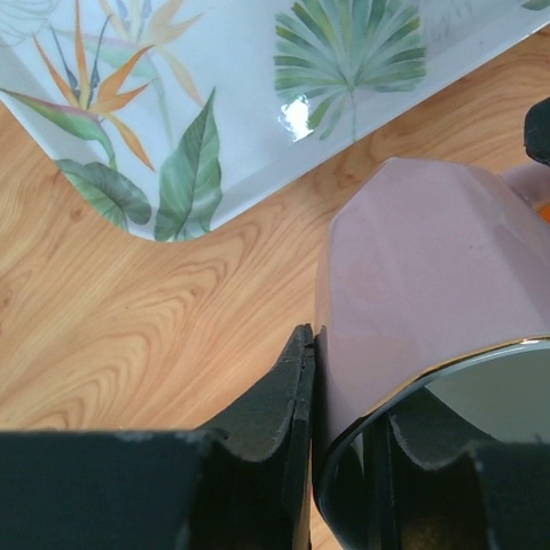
**Question:** Is the leaf-print tray at (186, 100)'s pixel x-coordinate less than half the image width? Return JSON.
**Answer:** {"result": "yes"}

**Question:** Which way should the gripper drift, left or right, to steer clear of the leaf-print tray at (186, 100)? Return JSON.
**Answer:** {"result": "right"}

